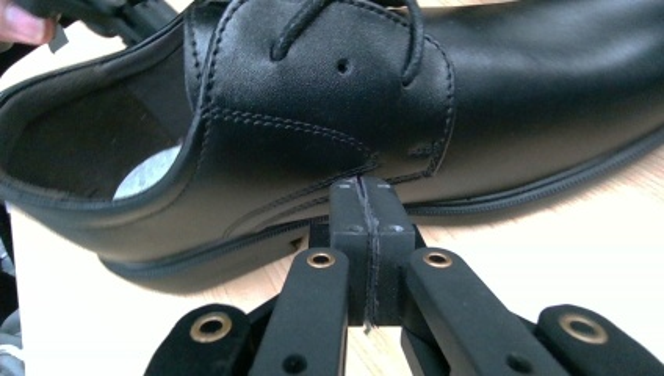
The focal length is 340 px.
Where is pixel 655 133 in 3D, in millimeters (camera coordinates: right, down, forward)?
(134, -22, 140)

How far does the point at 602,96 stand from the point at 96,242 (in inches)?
7.98

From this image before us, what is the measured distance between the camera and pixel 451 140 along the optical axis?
124 mm

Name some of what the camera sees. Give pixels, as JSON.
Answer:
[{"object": "pale insole", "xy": [147, 177]}]

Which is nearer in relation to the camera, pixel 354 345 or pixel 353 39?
pixel 353 39

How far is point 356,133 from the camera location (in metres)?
0.099

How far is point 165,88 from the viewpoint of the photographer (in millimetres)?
164

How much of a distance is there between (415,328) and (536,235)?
9.7 centimetres

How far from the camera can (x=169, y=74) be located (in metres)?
0.159

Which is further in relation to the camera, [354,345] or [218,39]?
[354,345]

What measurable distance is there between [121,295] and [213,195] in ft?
0.370

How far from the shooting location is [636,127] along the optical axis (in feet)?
0.425

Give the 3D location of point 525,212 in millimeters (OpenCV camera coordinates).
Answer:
(83, 11, 146)

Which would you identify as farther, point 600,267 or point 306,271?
point 600,267

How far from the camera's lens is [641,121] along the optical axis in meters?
0.126

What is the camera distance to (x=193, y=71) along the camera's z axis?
0.087 metres

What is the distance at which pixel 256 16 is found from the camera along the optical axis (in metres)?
0.086

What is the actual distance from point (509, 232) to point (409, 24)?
98 mm
